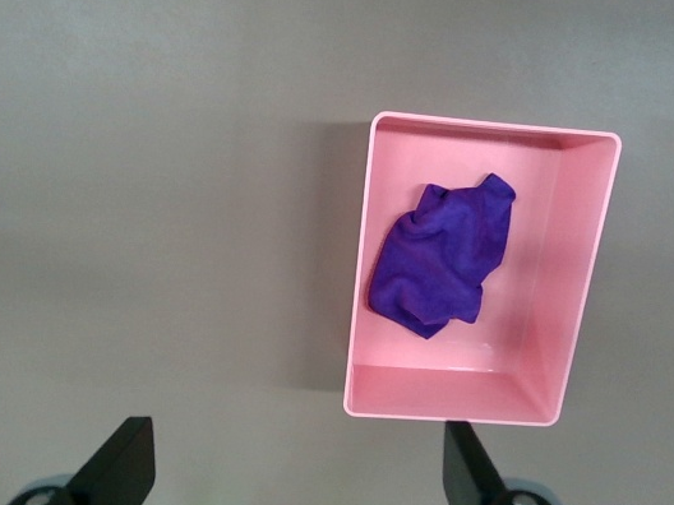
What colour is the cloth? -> The cloth is purple.
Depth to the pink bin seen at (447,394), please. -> About 58.0 cm
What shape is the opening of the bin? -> The opening is a rectangle with rounded corners.
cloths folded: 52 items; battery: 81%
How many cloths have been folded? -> 52 items
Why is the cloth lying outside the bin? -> The cloth is not outside the bin; it is lying inside it.
